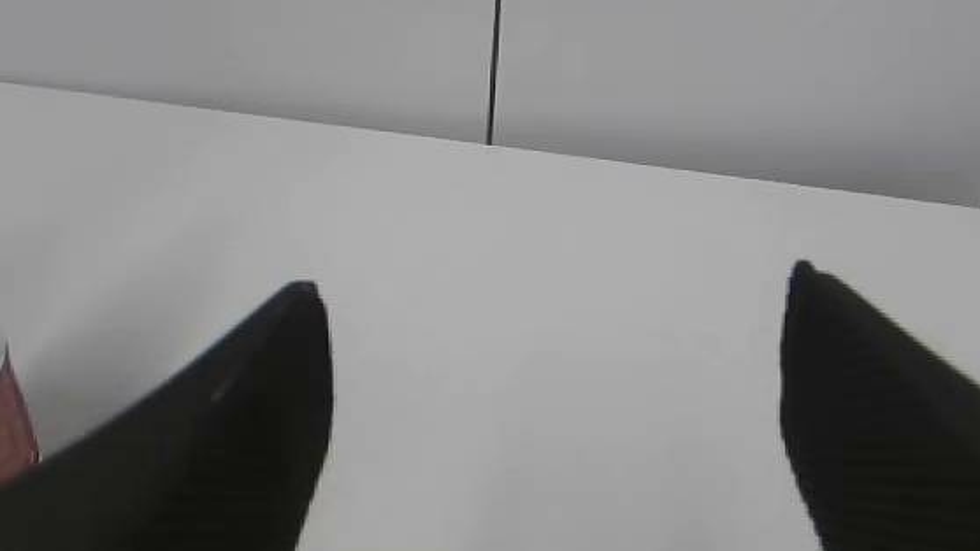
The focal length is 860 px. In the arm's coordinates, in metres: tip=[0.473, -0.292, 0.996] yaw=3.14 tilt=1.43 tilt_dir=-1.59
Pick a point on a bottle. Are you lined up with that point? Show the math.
Bottle: pixel (18, 437)
Going straight down, the gripper lands: below the image
Offset right in the image ≈ -0.166 m
Offset up in the image ≈ 0.124 m
Image right, in the arm's axes = (cos(yaw), sin(yaw)) = (cos(3.14), sin(3.14)) = (-1.000, 0.002)
Image up, in the arm's axes = (-sin(yaw), cos(yaw)) = (-0.002, -1.000)
Move = offset right × image right + offset up × image up = -0.166 × (-1.000, 0.002) + 0.124 × (-0.002, -1.000) = (0.166, -0.124) m
New position = tip + move = (0.473, -0.292) + (0.166, -0.124) = (0.639, -0.416) m
Length of the move = √(0.166² + (-0.124)²) = 0.207 m
Lined up (within 0.02 m)? 0.207 ≥ 0.02, so no
